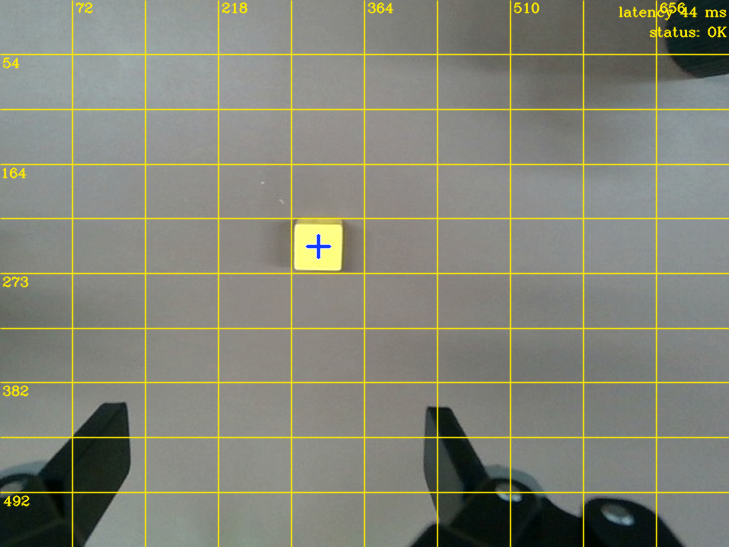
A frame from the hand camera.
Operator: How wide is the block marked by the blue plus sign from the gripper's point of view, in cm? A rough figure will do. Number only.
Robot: 6
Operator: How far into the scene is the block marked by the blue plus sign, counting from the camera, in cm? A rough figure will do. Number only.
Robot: 52
